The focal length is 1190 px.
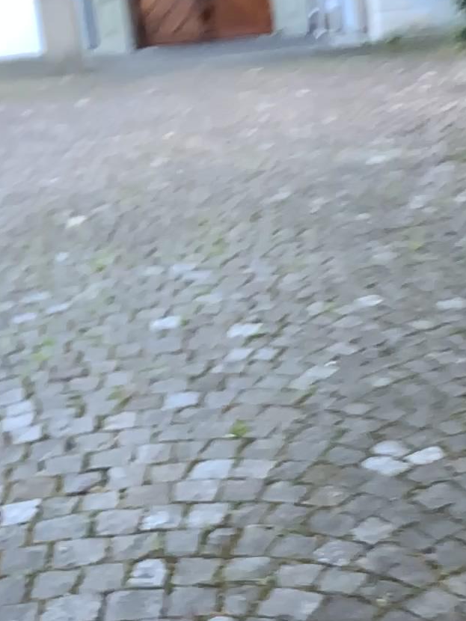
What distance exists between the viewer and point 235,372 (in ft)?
10.9

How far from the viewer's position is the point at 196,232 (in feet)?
15.7

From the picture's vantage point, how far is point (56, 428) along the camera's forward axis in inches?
124

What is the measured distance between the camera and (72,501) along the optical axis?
2.75 m

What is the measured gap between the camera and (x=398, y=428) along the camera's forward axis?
9.47 ft

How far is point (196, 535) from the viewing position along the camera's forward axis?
8.31 ft

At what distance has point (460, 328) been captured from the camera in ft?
11.4

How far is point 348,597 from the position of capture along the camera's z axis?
2.25 metres

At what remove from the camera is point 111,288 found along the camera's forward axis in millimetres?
4219
